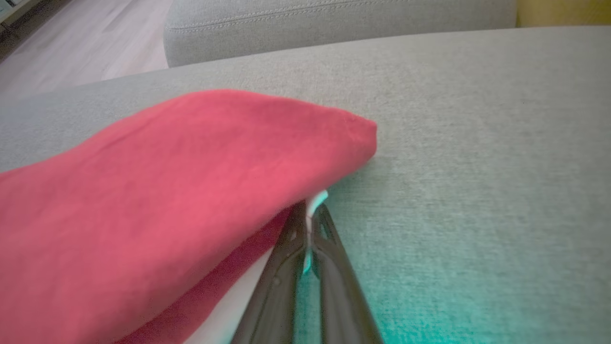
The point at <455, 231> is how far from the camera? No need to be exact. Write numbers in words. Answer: Nine centimetres
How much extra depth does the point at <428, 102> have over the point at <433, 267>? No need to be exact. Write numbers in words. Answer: Five centimetres
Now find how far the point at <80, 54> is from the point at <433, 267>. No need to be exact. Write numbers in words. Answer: One hundred seventy-eight centimetres
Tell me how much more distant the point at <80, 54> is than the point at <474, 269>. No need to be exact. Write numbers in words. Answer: One hundred seven centimetres
